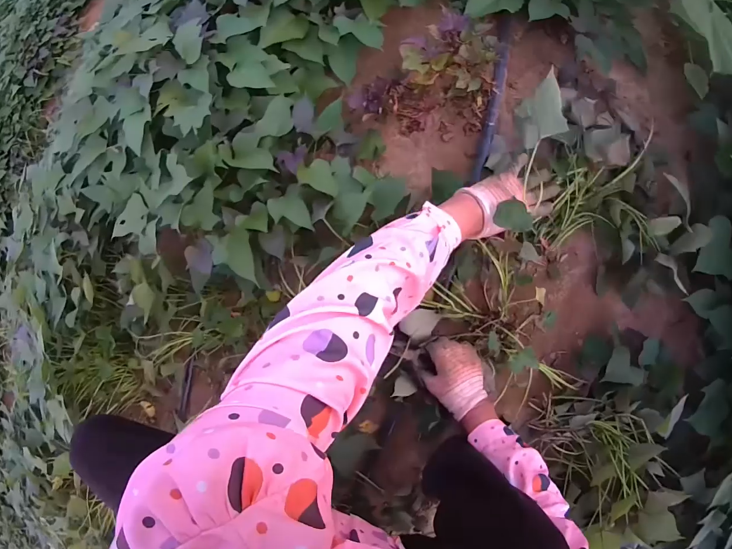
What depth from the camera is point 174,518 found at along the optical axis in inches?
4.55

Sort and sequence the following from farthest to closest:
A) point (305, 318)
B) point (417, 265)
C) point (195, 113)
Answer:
point (195, 113), point (417, 265), point (305, 318)

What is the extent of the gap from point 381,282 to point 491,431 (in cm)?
31.9

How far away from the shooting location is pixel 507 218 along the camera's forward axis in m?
0.456

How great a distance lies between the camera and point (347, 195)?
0.493 metres

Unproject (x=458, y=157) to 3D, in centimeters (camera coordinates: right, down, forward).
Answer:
(17.8, -21.7, 63.7)

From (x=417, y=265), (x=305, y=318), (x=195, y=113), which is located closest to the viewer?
(x=305, y=318)

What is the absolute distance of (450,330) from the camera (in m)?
0.594

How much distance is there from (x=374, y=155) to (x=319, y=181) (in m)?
0.152

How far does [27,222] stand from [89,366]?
47.1cm

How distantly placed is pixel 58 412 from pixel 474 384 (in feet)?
2.816

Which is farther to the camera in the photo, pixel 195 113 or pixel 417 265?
pixel 195 113

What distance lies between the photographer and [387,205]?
1.543 feet

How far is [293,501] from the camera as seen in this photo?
15.7 cm

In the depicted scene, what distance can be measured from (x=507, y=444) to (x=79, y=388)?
2.938 ft

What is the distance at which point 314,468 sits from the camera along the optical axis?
0.596ft

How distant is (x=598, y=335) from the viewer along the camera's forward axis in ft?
1.884

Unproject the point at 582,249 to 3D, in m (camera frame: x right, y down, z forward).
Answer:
(0.409, -0.051, 0.584)

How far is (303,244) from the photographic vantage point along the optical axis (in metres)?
0.626

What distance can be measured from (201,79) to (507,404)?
0.771 meters

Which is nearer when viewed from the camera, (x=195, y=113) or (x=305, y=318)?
(x=305, y=318)

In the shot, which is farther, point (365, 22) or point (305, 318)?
point (365, 22)

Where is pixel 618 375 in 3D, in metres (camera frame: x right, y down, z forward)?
(0.409, 0.148, 0.450)
